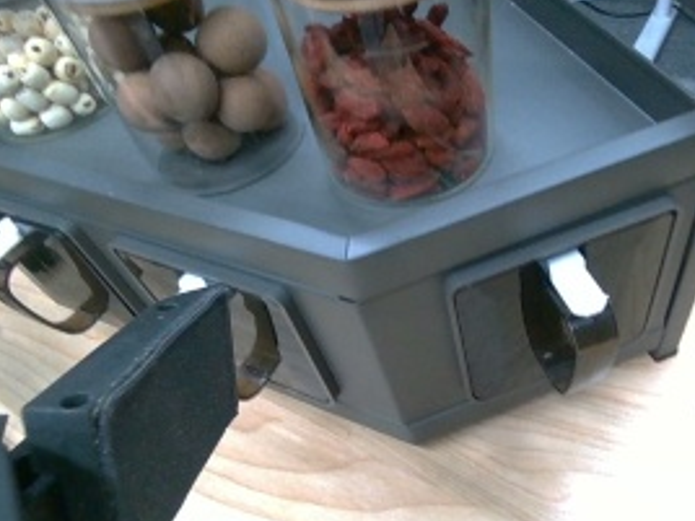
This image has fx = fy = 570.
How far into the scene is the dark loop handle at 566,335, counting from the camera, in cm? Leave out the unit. 17
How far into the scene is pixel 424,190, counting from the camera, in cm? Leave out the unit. 19
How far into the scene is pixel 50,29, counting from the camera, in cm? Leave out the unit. 26
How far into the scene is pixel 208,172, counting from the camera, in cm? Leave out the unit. 21
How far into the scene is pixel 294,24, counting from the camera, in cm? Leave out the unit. 16
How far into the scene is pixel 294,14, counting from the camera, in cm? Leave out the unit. 15
